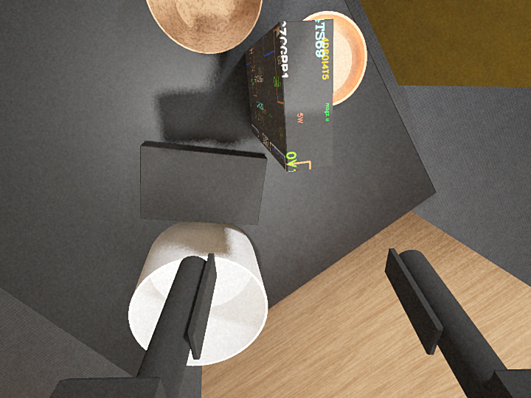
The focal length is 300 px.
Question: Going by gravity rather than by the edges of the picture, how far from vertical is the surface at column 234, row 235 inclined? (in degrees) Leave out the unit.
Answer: 1

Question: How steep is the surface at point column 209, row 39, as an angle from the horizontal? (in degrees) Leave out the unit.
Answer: 61

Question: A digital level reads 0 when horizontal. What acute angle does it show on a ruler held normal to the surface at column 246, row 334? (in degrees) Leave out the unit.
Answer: 0

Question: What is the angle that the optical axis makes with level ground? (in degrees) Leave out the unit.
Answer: 67

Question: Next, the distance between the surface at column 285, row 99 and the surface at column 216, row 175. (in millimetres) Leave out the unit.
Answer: 237

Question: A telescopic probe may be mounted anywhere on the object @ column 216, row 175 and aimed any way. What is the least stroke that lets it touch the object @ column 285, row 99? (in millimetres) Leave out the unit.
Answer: 32

